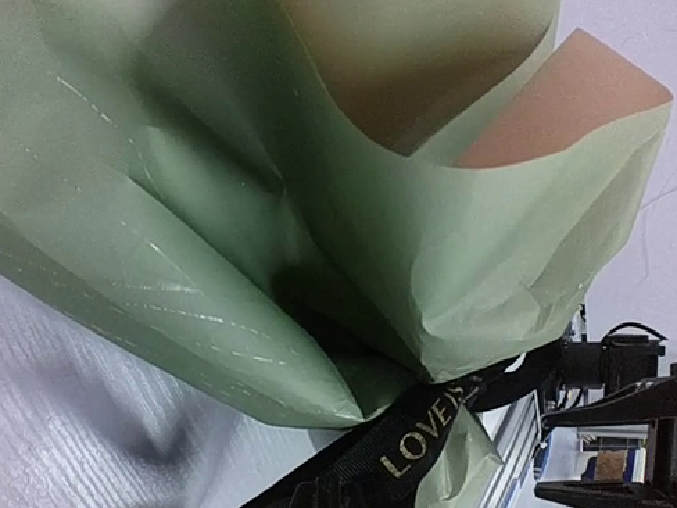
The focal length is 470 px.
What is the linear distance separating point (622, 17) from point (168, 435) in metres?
0.702

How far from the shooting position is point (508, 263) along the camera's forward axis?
107 millimetres

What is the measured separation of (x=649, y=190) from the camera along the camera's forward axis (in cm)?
58.8

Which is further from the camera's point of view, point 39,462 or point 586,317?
point 586,317

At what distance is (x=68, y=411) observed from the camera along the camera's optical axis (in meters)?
0.122

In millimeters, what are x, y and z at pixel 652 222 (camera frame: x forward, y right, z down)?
(601, 471, -48)

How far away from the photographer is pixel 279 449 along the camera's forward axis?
0.193 metres

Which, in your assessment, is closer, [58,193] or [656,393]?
[58,193]

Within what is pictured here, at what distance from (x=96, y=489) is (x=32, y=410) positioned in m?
0.034

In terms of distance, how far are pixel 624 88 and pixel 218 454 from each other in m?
0.182

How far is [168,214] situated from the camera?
93mm

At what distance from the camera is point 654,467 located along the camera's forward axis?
210 millimetres

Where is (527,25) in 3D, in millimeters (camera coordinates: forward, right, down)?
(120, 56, -67)

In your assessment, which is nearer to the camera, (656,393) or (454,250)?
(454,250)

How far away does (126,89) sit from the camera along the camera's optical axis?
0.090 meters

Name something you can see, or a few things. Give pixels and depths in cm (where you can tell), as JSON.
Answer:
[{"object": "green paper", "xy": [178, 211]}, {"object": "black lettered ribbon", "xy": [419, 432], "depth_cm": 14.9}]

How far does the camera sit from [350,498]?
0.082 meters

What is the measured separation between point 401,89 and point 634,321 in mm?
737
